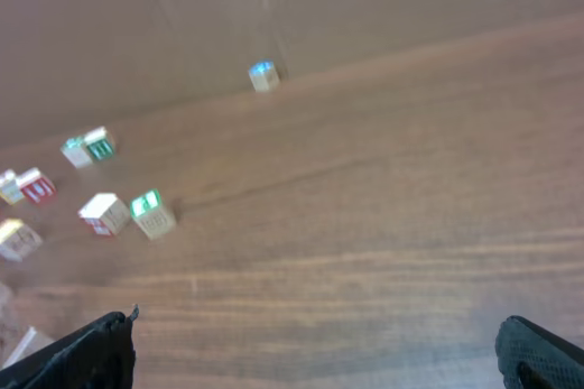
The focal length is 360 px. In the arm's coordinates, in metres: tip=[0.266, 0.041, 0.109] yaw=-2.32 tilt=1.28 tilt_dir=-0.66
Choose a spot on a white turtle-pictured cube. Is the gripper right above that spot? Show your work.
White turtle-pictured cube: pixel (104, 213)
Spot straight below the gripper: below the image
Offset right in the image ≈ -0.260 m
Offset up in the image ≈ 0.212 m
Image right, in the arm's axes = (cos(yaw), sin(yaw)) = (cos(-2.32), sin(-2.32)) = (-0.681, -0.732)
Image up, in the arm's axes = (-sin(yaw), cos(yaw)) = (0.732, -0.681)
Move = offset right · image right + offset up · image up = -0.260 · (-0.681, -0.732) + 0.212 · (0.732, -0.681) = (0.332, 0.046) m
Target = tip + move = (0.266, 0.041) + (0.332, 0.046) = (0.598, 0.087) m
Distance to move = √(0.332² + 0.046²) = 0.335 m
Lined up (within 0.02 m)? 0.335 ≥ 0.02, so no
